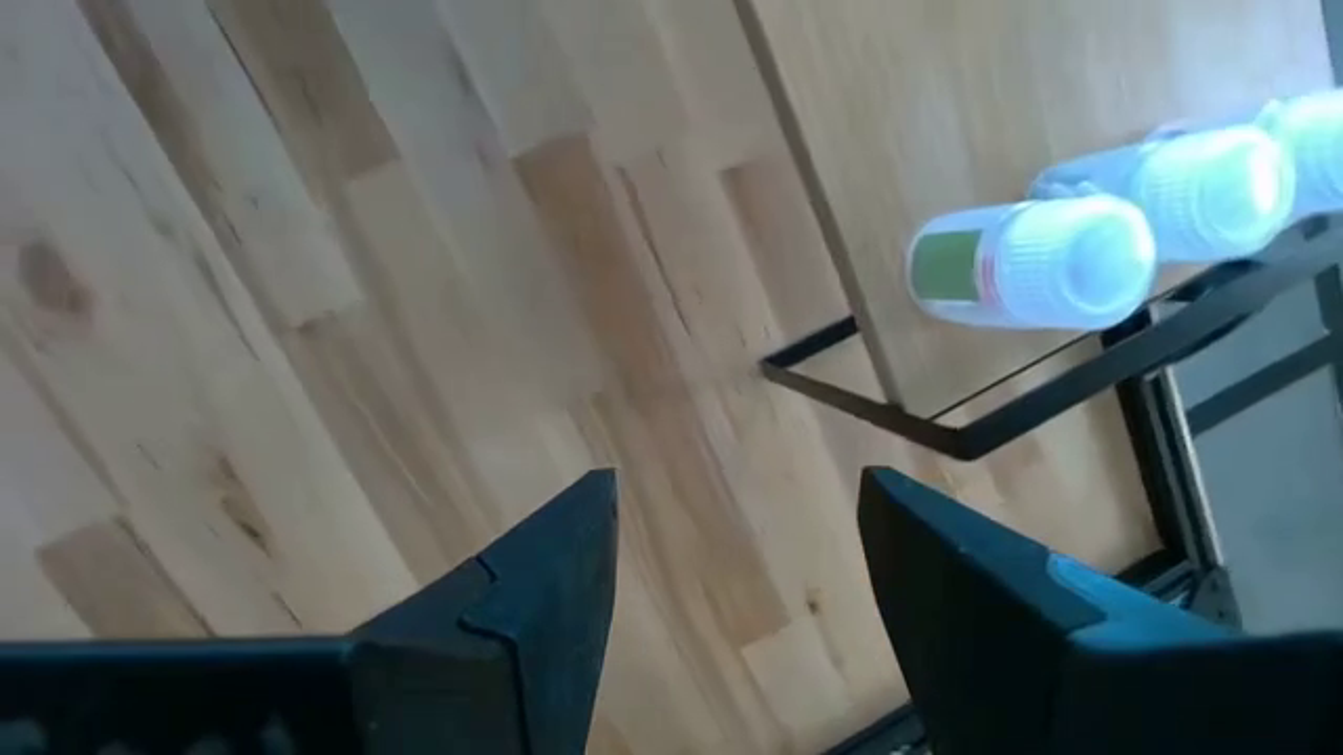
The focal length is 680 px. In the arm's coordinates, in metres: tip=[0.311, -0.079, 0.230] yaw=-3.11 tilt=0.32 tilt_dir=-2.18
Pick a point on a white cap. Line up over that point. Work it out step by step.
White cap: pixel (1213, 179)
Spot straight below the gripper: (614, 364)
Gap right in the image ≈ 0.130 m
Gap up in the image ≈ 0.061 m
Image right, in the arm's axes = (cos(yaw), sin(yaw)) = (cos(-3.11), sin(-3.11)) = (-1.000, -0.032)
Image up, in the arm's axes = (-sin(yaw), cos(yaw)) = (0.032, -1.000)
Move = gap right × image right + gap up × image up = 0.130 × (-1.000, -0.032) + 0.061 × (0.032, -1.000) = (-0.128, -0.065) m
Target = tip + move = (0.311, -0.079) + (-0.128, -0.065) = (0.183, -0.144) m
Length of the move = √((-0.128)² + (-0.065)²) = 0.144 m
Lined up to begin with (within 0.02 m)? 0.144 ≥ 0.02, so no
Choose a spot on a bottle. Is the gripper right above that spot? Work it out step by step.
Bottle: pixel (1041, 263)
Spot straight below the gripper: (614, 364)
Gap right in the image ≈ 0.083 m
Gap up in the image ≈ 0.040 m
Image right, in the arm's axes = (cos(yaw), sin(yaw)) = (cos(-3.11), sin(-3.11)) = (-1.000, -0.032)
Image up, in the arm's axes = (-sin(yaw), cos(yaw)) = (0.032, -1.000)
Move = gap right × image right + gap up × image up = 0.083 × (-1.000, -0.032) + 0.040 × (0.032, -1.000) = (-0.082, -0.043) m
Target = tip + move = (0.311, -0.079) + (-0.082, -0.043) = (0.229, -0.122) m
Length of the move = √((-0.082)² + (-0.043)²) = 0.093 m
Lined up (within 0.02 m)? 0.093 ≥ 0.02, so no
